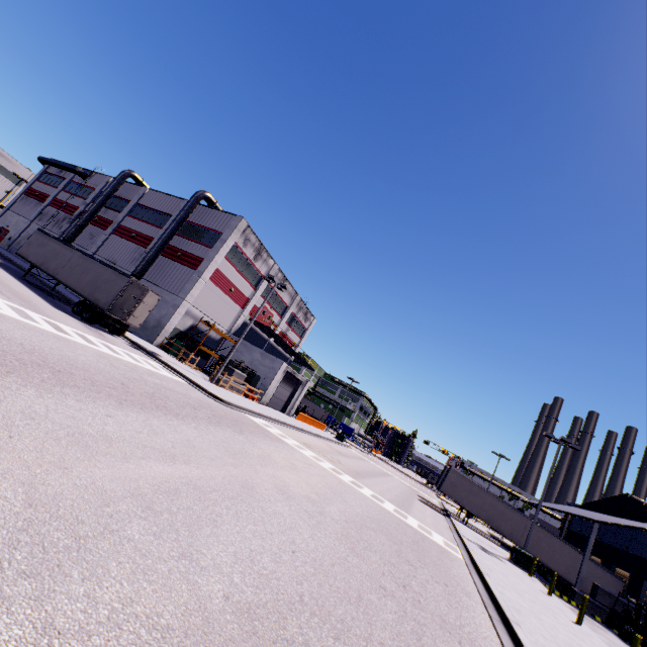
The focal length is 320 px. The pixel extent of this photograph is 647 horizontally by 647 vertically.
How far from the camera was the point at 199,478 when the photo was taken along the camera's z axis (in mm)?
7148

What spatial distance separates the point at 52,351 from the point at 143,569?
371 inches

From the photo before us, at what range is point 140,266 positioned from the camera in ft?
102

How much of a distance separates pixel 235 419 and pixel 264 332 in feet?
84.9

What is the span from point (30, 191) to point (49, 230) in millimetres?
12231

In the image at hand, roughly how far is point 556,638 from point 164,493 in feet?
41.5

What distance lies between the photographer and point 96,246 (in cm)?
3725

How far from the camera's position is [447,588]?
31.3ft

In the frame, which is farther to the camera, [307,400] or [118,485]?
[307,400]

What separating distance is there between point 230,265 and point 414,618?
104ft

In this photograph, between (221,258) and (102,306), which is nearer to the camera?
(102,306)

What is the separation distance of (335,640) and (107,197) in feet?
154

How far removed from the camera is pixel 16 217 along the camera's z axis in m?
45.7

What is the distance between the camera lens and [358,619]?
5.29 meters

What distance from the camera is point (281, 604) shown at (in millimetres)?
4555

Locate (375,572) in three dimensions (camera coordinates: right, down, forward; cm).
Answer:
(123, 587, 762)

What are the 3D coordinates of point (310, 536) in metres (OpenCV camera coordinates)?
(-0.29, 4.96, 7.54)

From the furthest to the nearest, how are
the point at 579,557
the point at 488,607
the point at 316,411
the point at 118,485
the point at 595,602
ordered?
1. the point at 316,411
2. the point at 579,557
3. the point at 595,602
4. the point at 488,607
5. the point at 118,485

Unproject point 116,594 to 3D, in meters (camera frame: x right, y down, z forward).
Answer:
(-2.07, 2.72, 3.24)

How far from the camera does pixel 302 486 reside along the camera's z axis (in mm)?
11547

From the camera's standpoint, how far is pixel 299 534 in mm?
7293

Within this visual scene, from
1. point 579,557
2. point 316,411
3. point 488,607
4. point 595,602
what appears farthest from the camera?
point 316,411

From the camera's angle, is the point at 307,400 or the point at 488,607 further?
the point at 307,400
